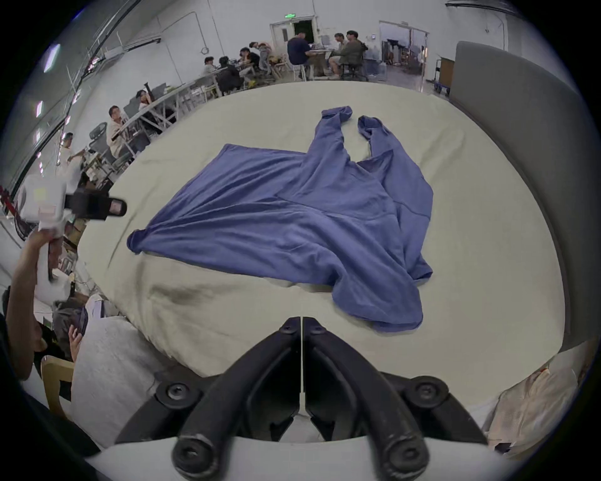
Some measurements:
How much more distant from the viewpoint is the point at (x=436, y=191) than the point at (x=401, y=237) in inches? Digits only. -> 1.6
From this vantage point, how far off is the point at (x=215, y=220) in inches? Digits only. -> 11.4
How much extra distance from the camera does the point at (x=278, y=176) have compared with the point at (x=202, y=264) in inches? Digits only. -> 3.2
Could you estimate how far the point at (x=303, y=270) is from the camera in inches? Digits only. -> 9.0
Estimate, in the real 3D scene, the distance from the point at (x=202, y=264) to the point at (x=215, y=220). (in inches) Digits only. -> 3.2
